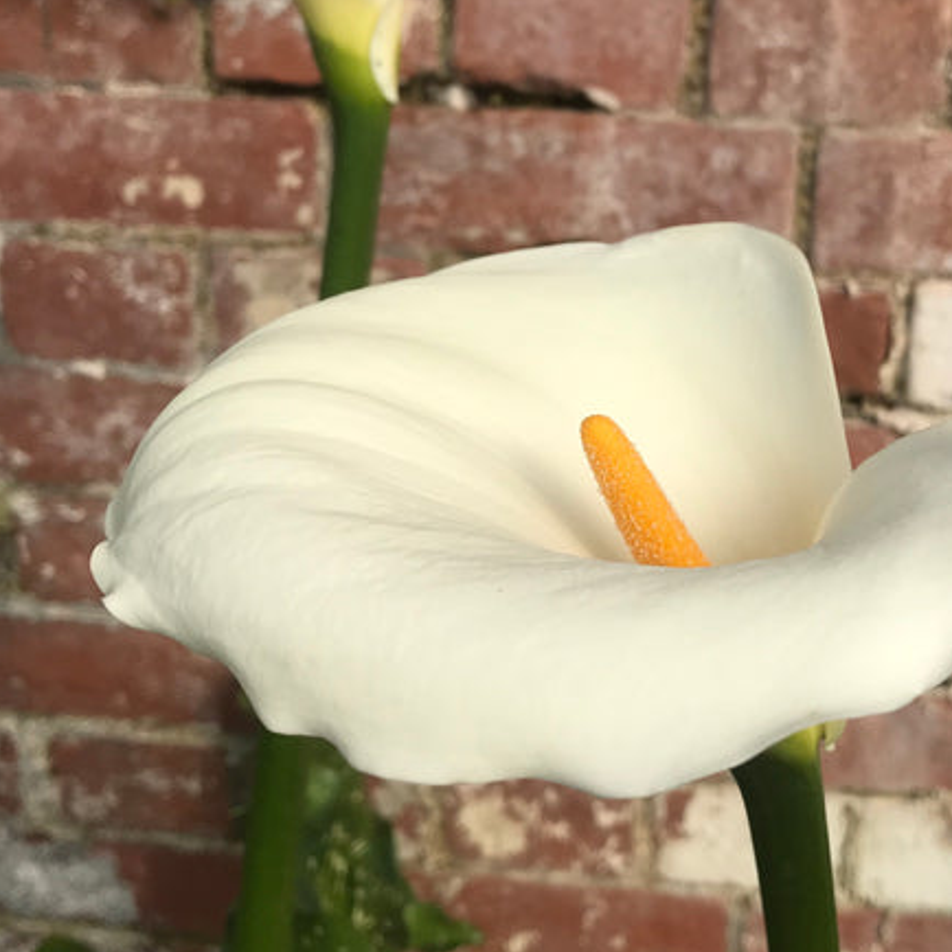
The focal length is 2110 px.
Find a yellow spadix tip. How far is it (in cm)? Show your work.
Location: (637, 499)
Edges: (586, 417), (681, 567)
Size in pixels = √((681 - 586)² + (567 - 417)²) = 178 px
True size ≈ 3.2 cm
Distance = focal length · true size / size in pixels = 2110 · 3.2 / 178 = 37.9 cm
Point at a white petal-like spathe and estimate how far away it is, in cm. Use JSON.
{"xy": [510, 549], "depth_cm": 34.9}
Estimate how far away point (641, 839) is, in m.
0.640
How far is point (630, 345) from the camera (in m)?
0.411
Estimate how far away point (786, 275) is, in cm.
40.0
